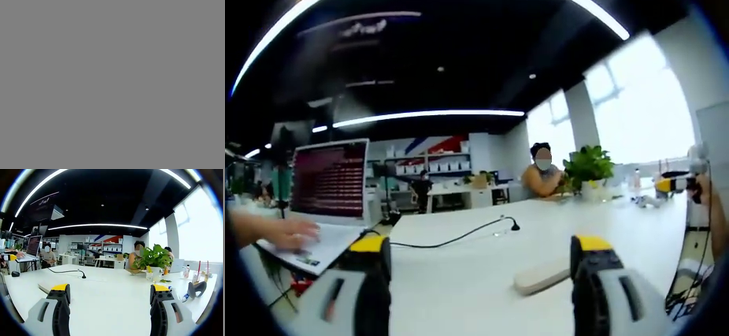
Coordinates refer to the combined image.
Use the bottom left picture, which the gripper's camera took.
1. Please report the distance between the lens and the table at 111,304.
roughly 0.268 m
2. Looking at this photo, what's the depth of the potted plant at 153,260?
roughly 0.605 m
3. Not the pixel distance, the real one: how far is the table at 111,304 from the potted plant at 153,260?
roughly 0.544 m
